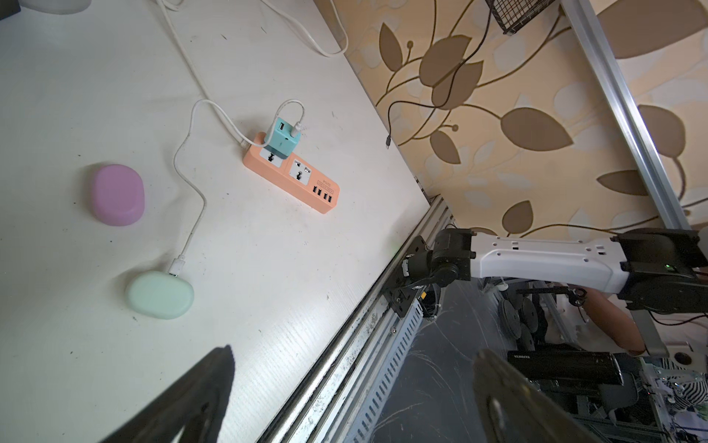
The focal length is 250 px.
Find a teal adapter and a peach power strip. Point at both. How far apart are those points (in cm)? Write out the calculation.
Teal adapter: pixel (284, 142), depth: about 35.5 cm
Peach power strip: pixel (291, 174), depth: about 38.8 cm
Offset across the image: about 3.8 cm
Depth offset = 38.8 - 35.5 = 3.3 cm
Distance = sqrt(offset across the image^2 + depth offset^2) = sqrt(3.8^2 + 3.3^2) = 5.0 cm
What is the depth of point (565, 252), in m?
0.36
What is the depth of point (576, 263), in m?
0.35
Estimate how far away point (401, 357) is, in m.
0.45
